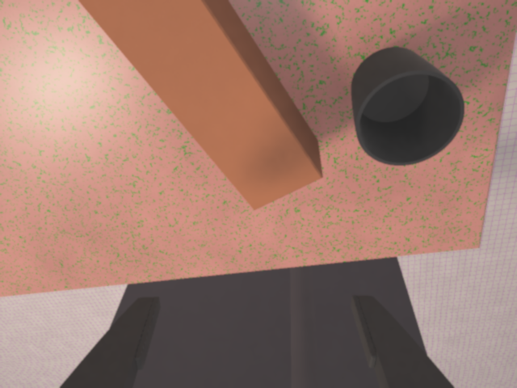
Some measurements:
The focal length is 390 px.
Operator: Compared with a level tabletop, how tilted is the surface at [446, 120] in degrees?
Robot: 86°
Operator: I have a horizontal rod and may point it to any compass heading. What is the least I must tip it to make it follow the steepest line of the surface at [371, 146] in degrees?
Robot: 86°
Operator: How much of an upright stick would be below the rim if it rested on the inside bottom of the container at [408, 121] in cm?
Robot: 3.7 centimetres
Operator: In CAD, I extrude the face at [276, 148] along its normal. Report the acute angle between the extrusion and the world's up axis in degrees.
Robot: 0°
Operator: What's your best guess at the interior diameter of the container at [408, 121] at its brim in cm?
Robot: 4.3 centimetres
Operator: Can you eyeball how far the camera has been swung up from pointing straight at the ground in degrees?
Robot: 37°
